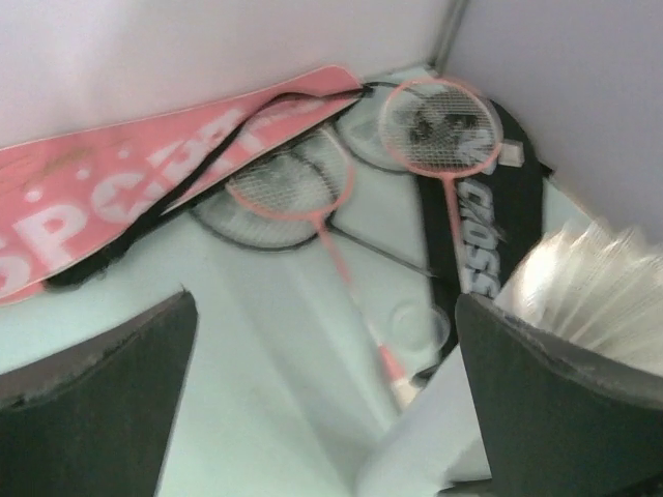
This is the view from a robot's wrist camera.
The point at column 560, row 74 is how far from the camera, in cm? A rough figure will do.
About 76 centimetres
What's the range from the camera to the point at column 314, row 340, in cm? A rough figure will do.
About 54 centimetres
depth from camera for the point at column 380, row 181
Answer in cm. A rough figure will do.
About 71 centimetres
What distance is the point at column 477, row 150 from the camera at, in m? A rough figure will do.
About 0.76 metres
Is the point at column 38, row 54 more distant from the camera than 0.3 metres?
Yep
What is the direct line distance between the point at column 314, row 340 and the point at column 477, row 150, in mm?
About 445 millimetres
